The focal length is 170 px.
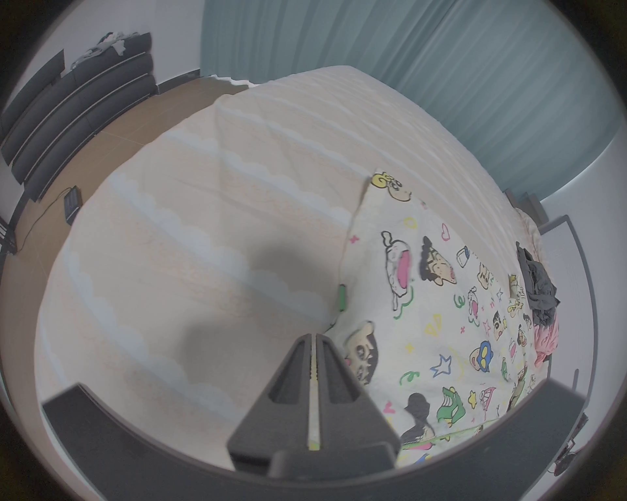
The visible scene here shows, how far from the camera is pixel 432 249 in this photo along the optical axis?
14.8 centimetres

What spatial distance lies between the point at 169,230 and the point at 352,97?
0.43 m

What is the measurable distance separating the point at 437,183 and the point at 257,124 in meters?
0.29

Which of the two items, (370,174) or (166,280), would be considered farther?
(370,174)

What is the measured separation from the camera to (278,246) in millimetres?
114

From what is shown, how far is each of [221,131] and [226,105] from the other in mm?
75

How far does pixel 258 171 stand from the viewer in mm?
134

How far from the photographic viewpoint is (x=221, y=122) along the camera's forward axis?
14.8cm

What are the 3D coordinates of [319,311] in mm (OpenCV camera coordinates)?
(5, 39, 105)

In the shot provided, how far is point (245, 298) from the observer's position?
0.10 meters

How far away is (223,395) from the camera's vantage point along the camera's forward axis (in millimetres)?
68

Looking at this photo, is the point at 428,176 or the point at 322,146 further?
the point at 428,176

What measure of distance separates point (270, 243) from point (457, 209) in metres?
0.30

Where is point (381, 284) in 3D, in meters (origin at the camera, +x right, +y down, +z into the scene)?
(0.049, 0.025, 0.114)

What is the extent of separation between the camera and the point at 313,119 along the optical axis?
0.20 m

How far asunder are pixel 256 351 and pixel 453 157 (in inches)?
25.16

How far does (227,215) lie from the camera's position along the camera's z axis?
11.1 centimetres

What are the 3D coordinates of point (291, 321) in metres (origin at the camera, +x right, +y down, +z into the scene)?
(-0.012, 0.044, 0.098)

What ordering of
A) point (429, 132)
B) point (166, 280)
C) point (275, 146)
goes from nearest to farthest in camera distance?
point (166, 280) < point (275, 146) < point (429, 132)

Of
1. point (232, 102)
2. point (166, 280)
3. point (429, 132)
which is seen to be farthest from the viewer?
point (429, 132)

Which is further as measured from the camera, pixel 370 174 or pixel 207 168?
pixel 370 174

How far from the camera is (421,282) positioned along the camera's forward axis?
0.420ft
